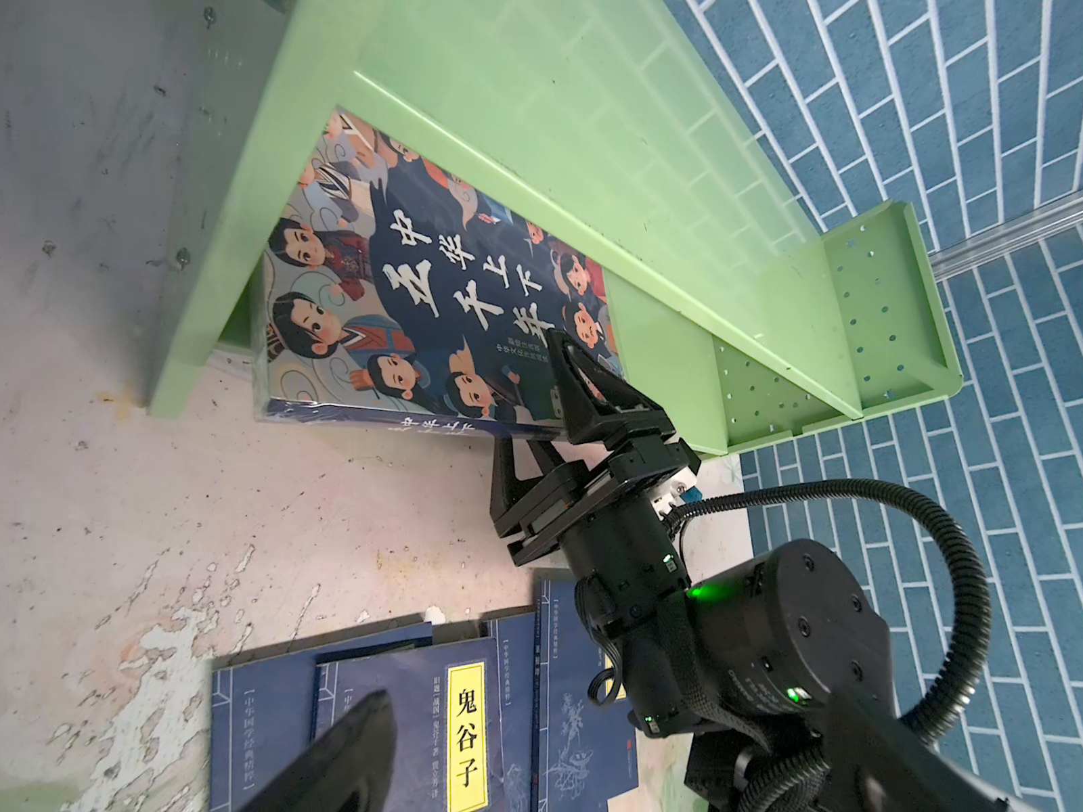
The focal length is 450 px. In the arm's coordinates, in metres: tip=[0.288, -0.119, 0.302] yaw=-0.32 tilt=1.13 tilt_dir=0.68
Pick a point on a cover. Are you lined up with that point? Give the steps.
Cover: pixel (416, 289)
Where the gripper would land if lowered vertically: (231, 675)
Gap right in the picture ≈ 0.003 m
Gap up in the picture ≈ 0.177 m
Picture right, in the arm's axes = (cos(yaw), sin(yaw)) = (cos(-0.32), sin(-0.32)) = (0.949, -0.315)
Picture up, in the arm's axes = (-sin(yaw), cos(yaw)) = (0.315, 0.949)
Move = gap right · picture right + gap up · picture up = 0.003 · (0.949, -0.315) + 0.177 · (0.315, 0.949) = (0.059, 0.167) m
Goal = tip + move = (0.288, -0.119) + (0.059, 0.167) = (0.347, 0.048) m
Length of the move = √(0.059² + 0.167²) = 0.177 m
Lined up (within 0.02 m)? 0.177 ≥ 0.02, so no
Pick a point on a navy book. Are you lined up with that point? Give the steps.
Navy book: pixel (262, 695)
Where the gripper would land if lowered vertically: (231, 675)
Gap right in the picture ≈ 0.018 m
Gap up in the picture ≈ -0.011 m
Picture right, in the arm's axes = (cos(yaw), sin(yaw)) = (cos(-0.32), sin(-0.32)) = (0.949, -0.315)
Picture up, in the arm's axes = (-sin(yaw), cos(yaw)) = (0.315, 0.949)
Move = gap right · picture right + gap up · picture up = 0.018 · (0.949, -0.315) + (-0.011) · (0.315, 0.949) = (0.014, -0.016) m
Goal = tip + move = (0.288, -0.119) + (0.014, -0.016) = (0.302, -0.135) m
Length of the move = √(0.014² + (-0.016)²) = 0.021 m
Lined up (within 0.02 m)? 0.021 ≥ 0.02, so no
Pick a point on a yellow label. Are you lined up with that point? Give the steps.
Yellow label: pixel (466, 678)
Where the gripper would land if lowered vertically: (231, 675)
Gap right in the picture ≈ 0.148 m
Gap up in the picture ≈ -0.007 m
Picture right, in the arm's axes = (cos(yaw), sin(yaw)) = (cos(-0.32), sin(-0.32)) = (0.949, -0.315)
Picture up, in the arm's axes = (-sin(yaw), cos(yaw)) = (0.315, 0.949)
Move = gap right · picture right + gap up · picture up = 0.148 · (0.949, -0.315) + (-0.007) · (0.315, 0.949) = (0.138, -0.053) m
Goal = tip + move = (0.288, -0.119) + (0.138, -0.053) = (0.426, -0.172) m
Length of the move = √(0.138² + (-0.053)²) = 0.148 m
Lined up (within 0.02 m)? 0.148 ≥ 0.02, so no
